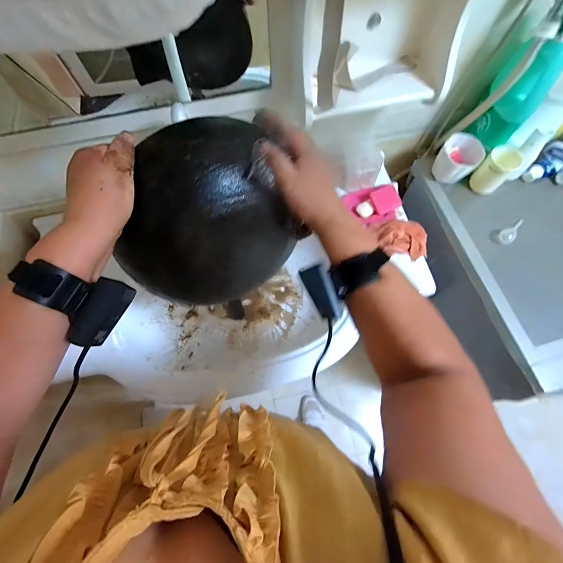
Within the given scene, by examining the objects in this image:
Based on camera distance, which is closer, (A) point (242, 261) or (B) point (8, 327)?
(B) point (8, 327)

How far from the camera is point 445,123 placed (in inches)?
27.76

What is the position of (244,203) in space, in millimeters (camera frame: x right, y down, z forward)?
(-45, -94, 349)

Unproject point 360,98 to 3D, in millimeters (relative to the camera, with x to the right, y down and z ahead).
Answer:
(140, -322, 510)

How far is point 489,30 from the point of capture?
1.818 feet

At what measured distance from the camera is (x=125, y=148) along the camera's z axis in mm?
310

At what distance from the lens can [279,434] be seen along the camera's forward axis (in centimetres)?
23.7

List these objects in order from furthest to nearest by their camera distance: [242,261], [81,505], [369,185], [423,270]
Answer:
[369,185] → [423,270] → [242,261] → [81,505]

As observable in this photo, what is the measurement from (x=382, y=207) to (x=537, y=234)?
0.480 m

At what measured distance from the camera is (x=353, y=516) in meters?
0.161

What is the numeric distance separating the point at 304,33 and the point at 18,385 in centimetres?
52.7

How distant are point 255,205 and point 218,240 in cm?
6.5

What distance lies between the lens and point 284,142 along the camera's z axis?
0.356 m

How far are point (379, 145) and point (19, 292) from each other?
769 millimetres

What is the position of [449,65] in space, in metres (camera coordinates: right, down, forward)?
(0.281, -0.361, 0.483)

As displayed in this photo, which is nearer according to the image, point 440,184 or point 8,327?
point 8,327

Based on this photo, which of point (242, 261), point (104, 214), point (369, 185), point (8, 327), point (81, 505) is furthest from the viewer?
point (369, 185)

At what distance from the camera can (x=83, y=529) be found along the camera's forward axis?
0.172 meters

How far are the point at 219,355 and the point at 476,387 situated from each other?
0.543 m

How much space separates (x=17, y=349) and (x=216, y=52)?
30.91 inches

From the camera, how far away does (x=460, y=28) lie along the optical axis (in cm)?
45.2

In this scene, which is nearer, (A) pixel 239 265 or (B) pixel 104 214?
(B) pixel 104 214

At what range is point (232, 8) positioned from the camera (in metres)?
0.659
